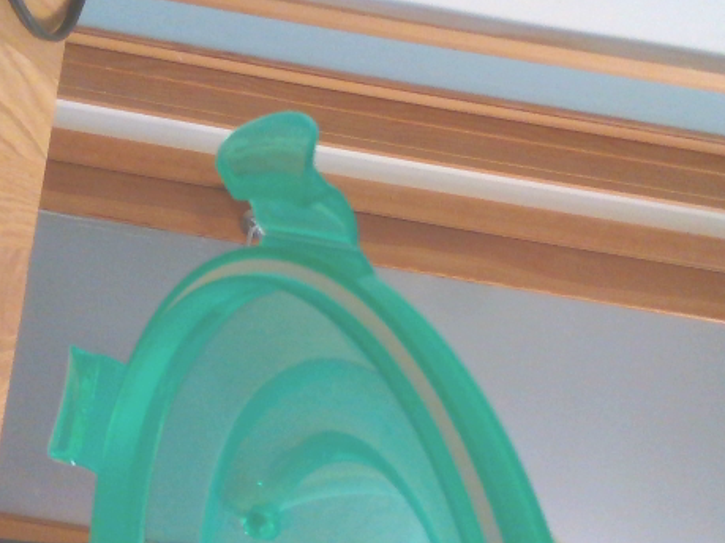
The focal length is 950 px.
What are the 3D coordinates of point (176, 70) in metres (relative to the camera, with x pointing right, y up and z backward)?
(-0.428, 0.463, -2.195)

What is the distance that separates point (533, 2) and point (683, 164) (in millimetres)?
1384

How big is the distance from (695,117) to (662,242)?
36.7 cm

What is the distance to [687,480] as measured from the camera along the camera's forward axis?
2.224 m

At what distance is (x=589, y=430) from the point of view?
2259mm

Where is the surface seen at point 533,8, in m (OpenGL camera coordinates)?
(0.150, 0.233, -0.865)

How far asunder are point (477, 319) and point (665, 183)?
52.3 centimetres

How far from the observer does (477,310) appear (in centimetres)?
232.2

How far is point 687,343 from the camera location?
2259mm

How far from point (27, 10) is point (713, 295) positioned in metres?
2.048

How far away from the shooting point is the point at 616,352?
7.453 feet

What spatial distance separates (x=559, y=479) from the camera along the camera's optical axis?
225.8cm

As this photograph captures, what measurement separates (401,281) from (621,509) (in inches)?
28.72

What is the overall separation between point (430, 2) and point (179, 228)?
1514 mm

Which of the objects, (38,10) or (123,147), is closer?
(38,10)

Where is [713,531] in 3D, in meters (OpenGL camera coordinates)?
(0.786, -0.585, -2.207)

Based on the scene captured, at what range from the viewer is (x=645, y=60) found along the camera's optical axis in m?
0.897

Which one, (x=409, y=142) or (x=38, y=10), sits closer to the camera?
(x=38, y=10)

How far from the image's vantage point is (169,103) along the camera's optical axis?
2.170 meters

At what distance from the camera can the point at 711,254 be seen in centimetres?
228.0

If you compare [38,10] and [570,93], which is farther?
[570,93]
